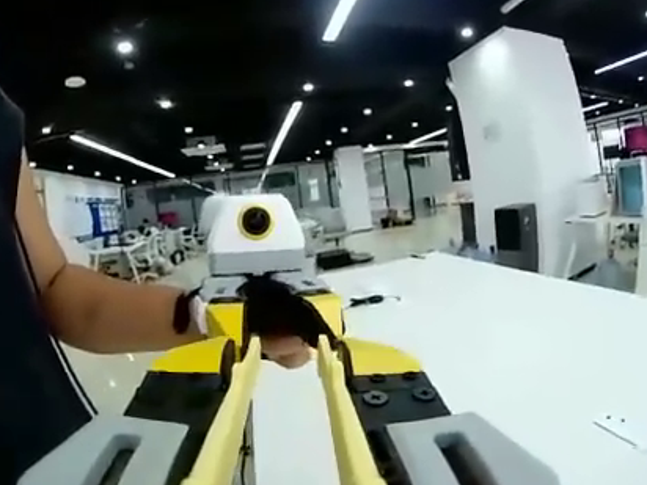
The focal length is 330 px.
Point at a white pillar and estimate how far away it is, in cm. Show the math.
Pixel: (354, 196)
Endpoints: (348, 148), (357, 231)
Span in pixels = sqrt((357 - 348)**2 + (231 - 148)**2) = 83 px
Actual span ~ 133.8 cm
Depth = focal length * actual span / span in pixels = 330 * 133.8 / 83 = 532.0 cm
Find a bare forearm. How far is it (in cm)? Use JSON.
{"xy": [99, 314], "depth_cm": 32.0}
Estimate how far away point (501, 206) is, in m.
2.773
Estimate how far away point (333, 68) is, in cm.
351.2
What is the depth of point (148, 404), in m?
0.065
